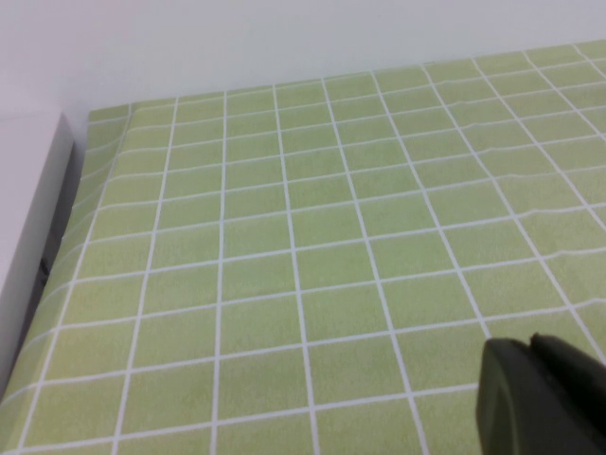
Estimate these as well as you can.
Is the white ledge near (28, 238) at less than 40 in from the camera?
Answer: yes
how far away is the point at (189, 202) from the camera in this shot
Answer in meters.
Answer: 0.488 m from the camera.
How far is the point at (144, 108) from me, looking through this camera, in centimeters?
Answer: The camera is 62.5 cm from the point at (144, 108).
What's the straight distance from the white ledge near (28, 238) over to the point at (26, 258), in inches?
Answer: They're about 0.9 in apart.
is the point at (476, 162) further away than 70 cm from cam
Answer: no
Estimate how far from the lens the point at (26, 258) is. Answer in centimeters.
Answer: It's 47.4 cm away.
